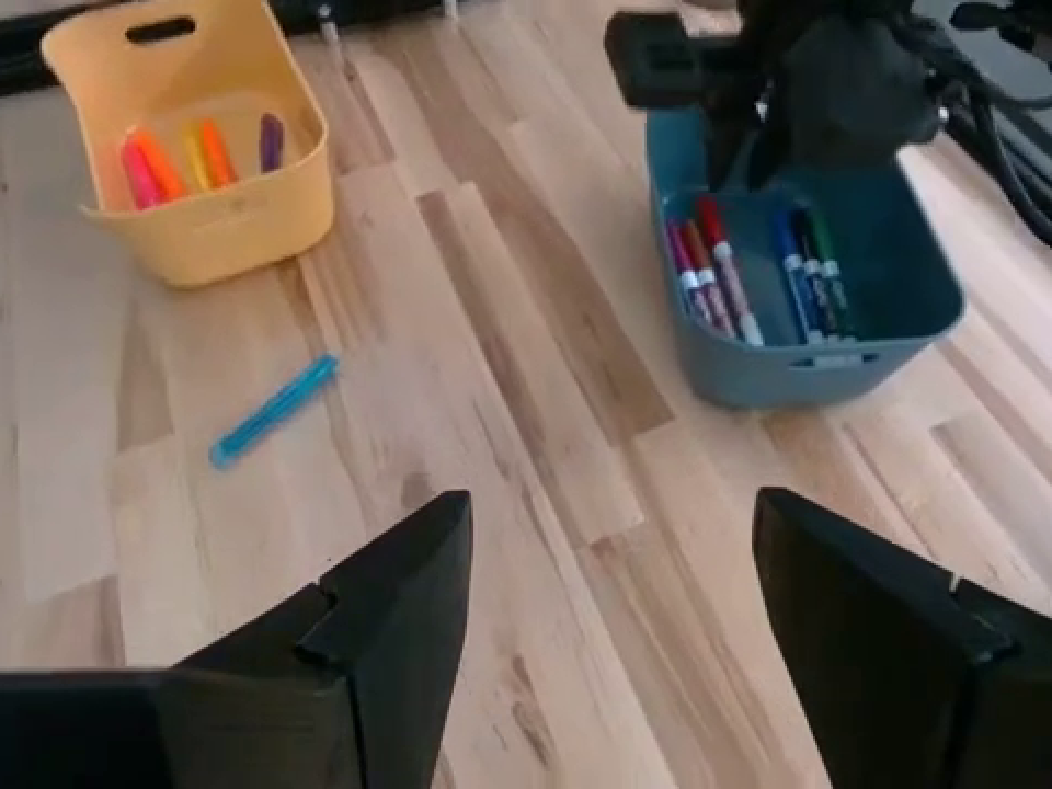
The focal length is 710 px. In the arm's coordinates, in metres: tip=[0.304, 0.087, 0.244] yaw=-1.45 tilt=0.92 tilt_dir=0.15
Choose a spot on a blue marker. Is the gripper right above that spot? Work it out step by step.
Blue marker: at (281, 406)
Going straight down, the gripper lands at: (601, 730)
Gap right in the picture ≈ -0.178 m
Gap up in the picture ≈ 0.167 m
Picture right, in the arm's axes = (cos(yaw), sin(yaw)) = (cos(-1.45), sin(-1.45)) = (0.121, -0.993)
Picture up, in the arm's axes = (-sin(yaw), cos(yaw)) = (0.993, 0.121)
Move = gap right · picture right + gap up · picture up = -0.178 · (0.121, -0.993) + 0.167 · (0.993, 0.121) = (0.144, 0.197) m
Goal = tip + move = (0.304, 0.087) + (0.144, 0.197) = (0.448, 0.284) m
Distance to move = √(0.144² + 0.197²) = 0.244 m
Lined up (within 0.02 m)? 0.244 ≥ 0.02, so no
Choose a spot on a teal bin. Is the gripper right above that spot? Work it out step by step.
Teal bin: at (787, 373)
Going straight down, the gripper lands at: (601, 730)
Gap right in the picture ≈ 0.101 m
Gap up in the picture ≈ 0.163 m
Picture right, in the arm's axes = (cos(yaw), sin(yaw)) = (cos(-1.45), sin(-1.45)) = (0.121, -0.993)
Picture up, in the arm's axes = (-sin(yaw), cos(yaw)) = (0.993, 0.121)
Move = gap right · picture right + gap up · picture up = 0.101 · (0.121, -0.993) + 0.163 · (0.993, 0.121) = (0.174, -0.081) m
Goal = tip + move = (0.304, 0.087) + (0.174, -0.081) = (0.478, 0.006) m
Distance to move = √(0.174² + (-0.081)²) = 0.192 m
Lined up (within 0.02 m)? 0.192 ≥ 0.02, so no
